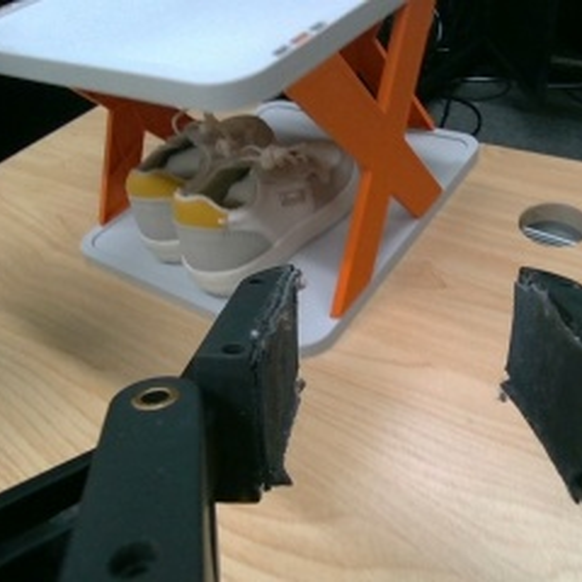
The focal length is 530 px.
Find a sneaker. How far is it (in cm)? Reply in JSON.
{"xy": [272, 200], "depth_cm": 33.9}
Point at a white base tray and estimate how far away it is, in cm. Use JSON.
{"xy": [447, 149], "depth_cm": 44.6}
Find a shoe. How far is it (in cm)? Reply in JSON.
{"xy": [207, 139], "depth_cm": 37.4}
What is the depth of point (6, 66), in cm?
27.0
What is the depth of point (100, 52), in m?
0.250
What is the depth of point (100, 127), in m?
0.582
